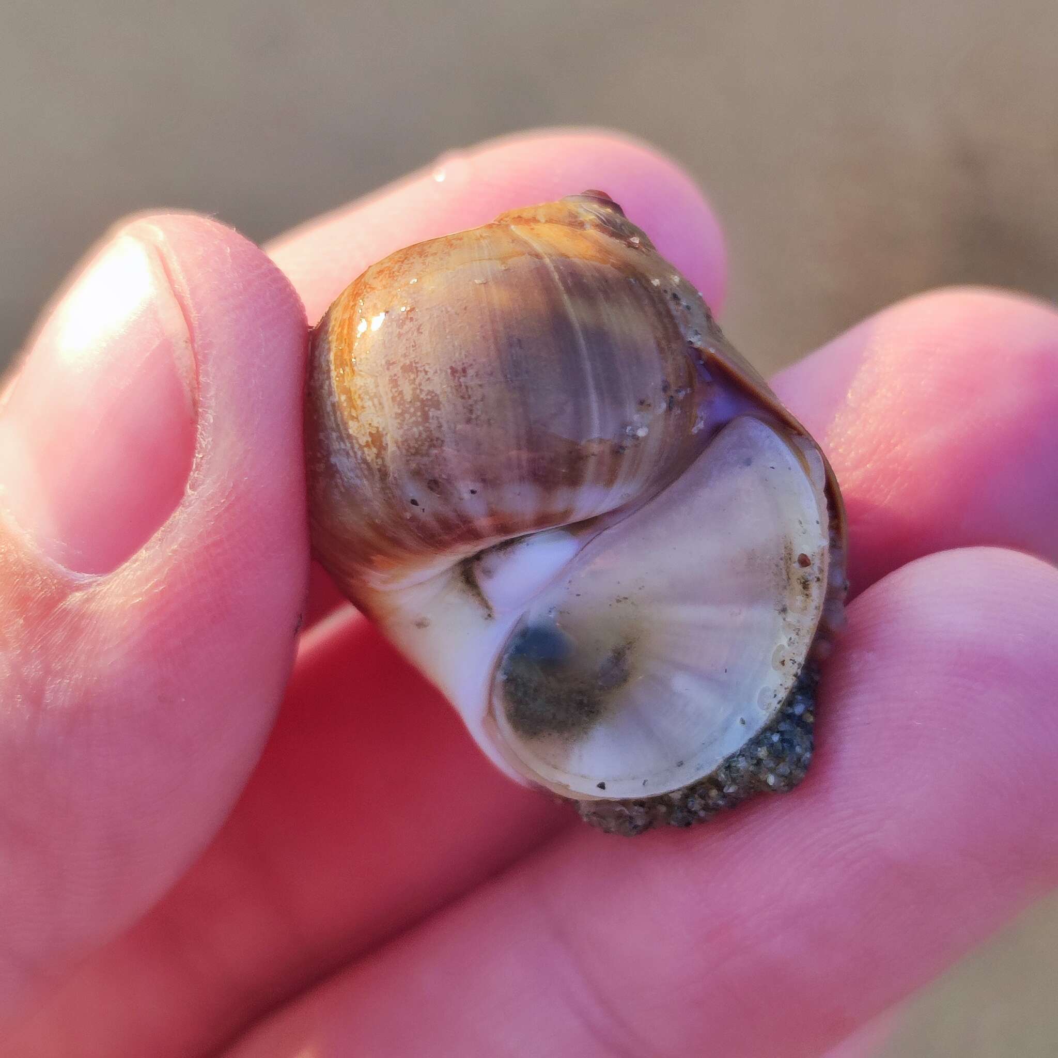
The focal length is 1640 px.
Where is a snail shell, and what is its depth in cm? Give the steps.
Position in the image: (577, 514)
Endpoints: (407, 250), (757, 789)
Apparent size = √((757 − 407)² + (789 − 250)²) = 643 px
Physical size ≈ 3.3 cm
Depth = focal length × physical size / apparent size = 1640 × 3.3 / 643 = 8.4 cm
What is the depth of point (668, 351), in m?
0.080
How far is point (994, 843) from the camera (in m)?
0.084
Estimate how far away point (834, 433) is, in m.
0.099
